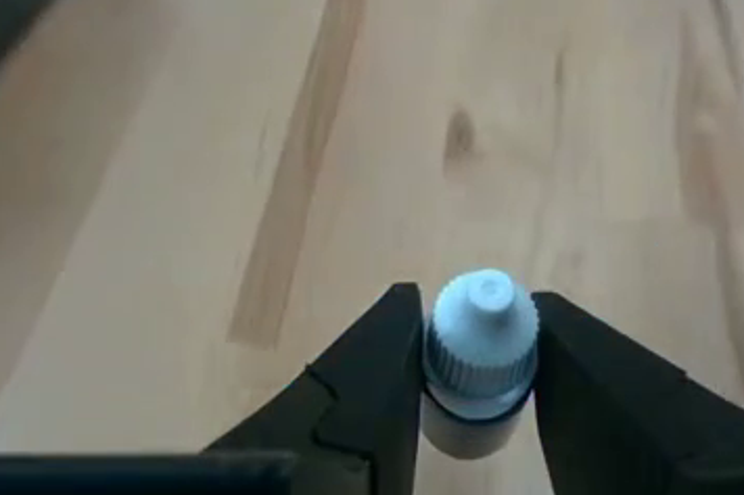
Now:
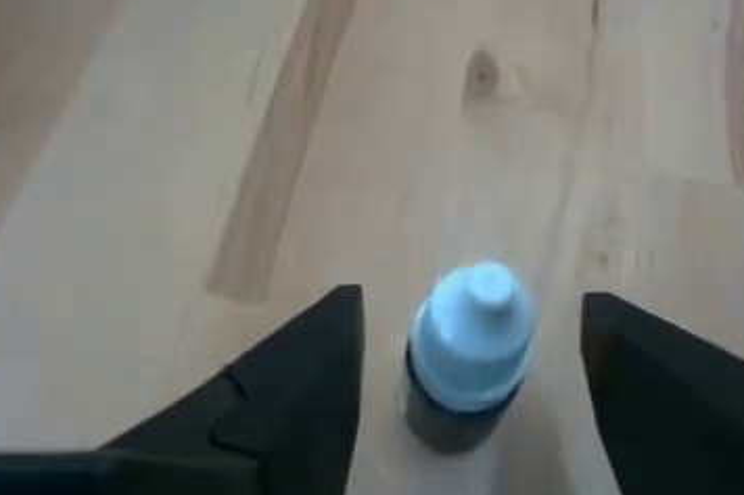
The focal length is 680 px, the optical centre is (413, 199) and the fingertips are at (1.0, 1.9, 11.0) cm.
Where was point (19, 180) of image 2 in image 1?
[62, 258]
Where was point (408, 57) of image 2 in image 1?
[395, 122]
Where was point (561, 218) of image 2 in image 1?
[534, 261]
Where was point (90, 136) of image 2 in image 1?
[121, 214]
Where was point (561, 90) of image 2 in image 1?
[529, 143]
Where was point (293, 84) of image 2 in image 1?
[296, 153]
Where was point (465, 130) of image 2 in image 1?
[446, 184]
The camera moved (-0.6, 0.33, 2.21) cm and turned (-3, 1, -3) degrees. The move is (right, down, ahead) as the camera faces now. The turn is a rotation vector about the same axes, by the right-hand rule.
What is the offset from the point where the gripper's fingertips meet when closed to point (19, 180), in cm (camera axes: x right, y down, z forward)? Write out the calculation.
Match in image 1: (62, 258)
Lens distortion: small
Corrected for the turn = (62, 258) rotated by (3, -1, 3) degrees = (46, 204)
Parallax in x = 46 - 19 = 27 px
Pixels from centre = 46 - 413 = -367 px
Depth = (focal length · move right - pixels from centre · move ahead) / parallax = (680 · (-0.6) - (-367) · 2.21) / 27 = (-408 - (-811.07)) / 27 = 403.07 / 27 = 14.9 cm
Right of the camera = (x - centre x) · depth / focal length = (19 - 413) · 14.9 / 680 = -8.6 cm
Down from the camera = (y - centre y) · depth / focal length = (180 - 199) · 14.9 / 680 = -0.4 cm
From the fingertips = (right, down, depth) - fingertips = (-8.6, -0.4, 14.9) - (1.0, 1.9, 11.0) = (-9.6, -2.3, 3.9) cm
Would closing now pinch that exact spot? no
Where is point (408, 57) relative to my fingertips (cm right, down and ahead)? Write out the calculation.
Match in image 1: (395, 122)
Lens distortion: small
Corrected for the turn = (395, 122) rotated by (3, -1, 3) degrees = (388, 84)
Parallax in y = 84 - 57 = 27 px
Pixels from centre = 84 - 199 = -115 px
Depth = (focal length · move down - pixels from centre · move ahead) / parallax = (680 · 0.33 - (-115) · 2.21) / 27 = (224.4 - (-254.15)) / 27 = 478.55 / 27 = 17.7 cm
Right of the camera = (x - centre x) · depth / focal length = (408 - 413) · 17.7 / 680 = -0.1 cm
Down from the camera = (y - centre y) · depth / focal length = (57 - 199) · 17.7 / 680 = -3.7 cm
From the fingertips = (right, down, depth) - fingertips = (-0.1, -3.7, 17.7) - (1.0, 1.9, 11.0) = (-1.1, -5.6, 6.7) cm
Would closing now pinch that exact spot? no
